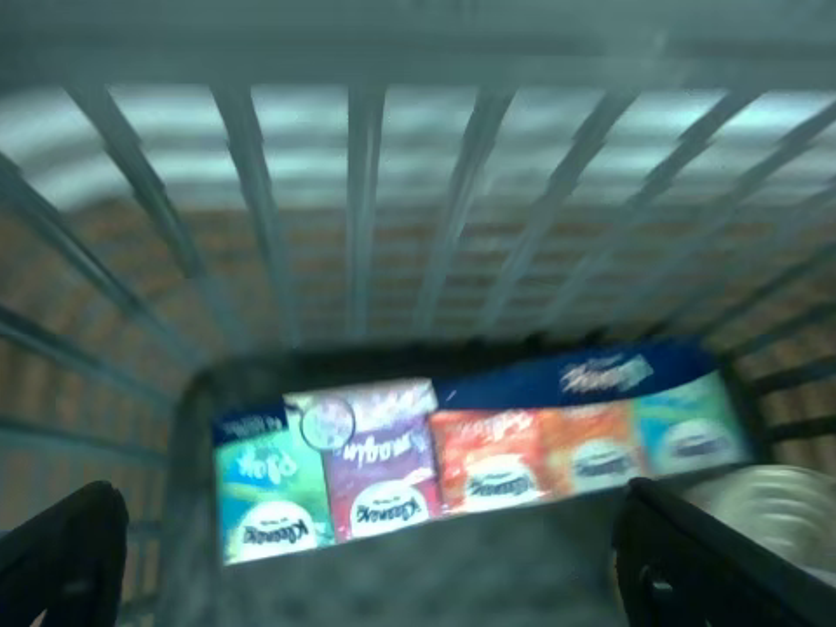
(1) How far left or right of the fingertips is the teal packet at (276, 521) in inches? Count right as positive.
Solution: -2.1
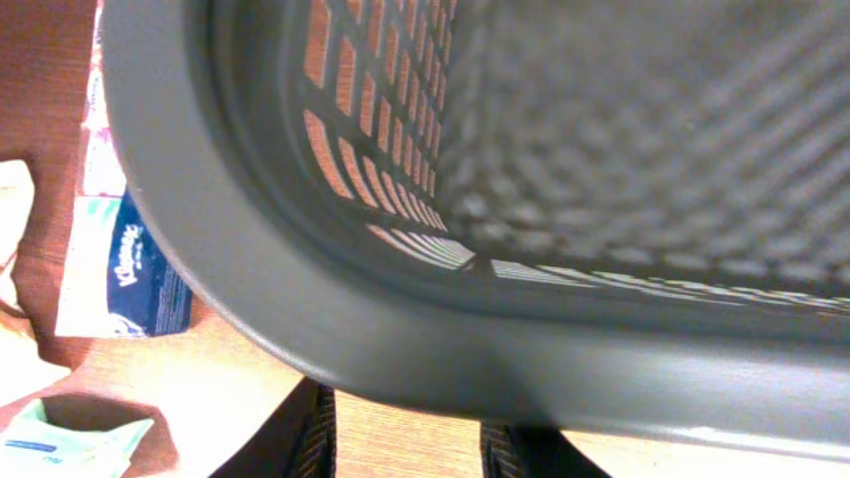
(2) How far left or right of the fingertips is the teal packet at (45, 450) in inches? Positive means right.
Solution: -11.3
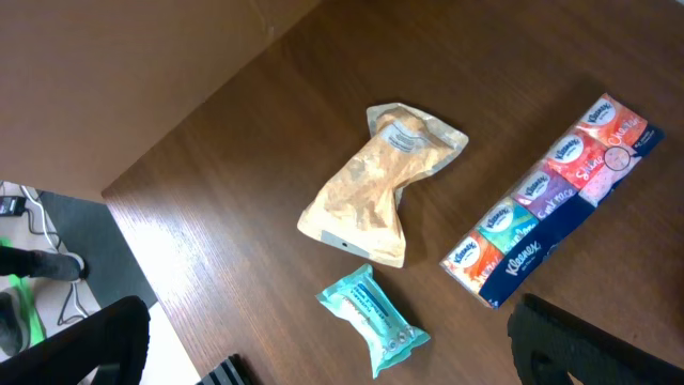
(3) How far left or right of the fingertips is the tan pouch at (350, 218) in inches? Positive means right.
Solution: +0.4
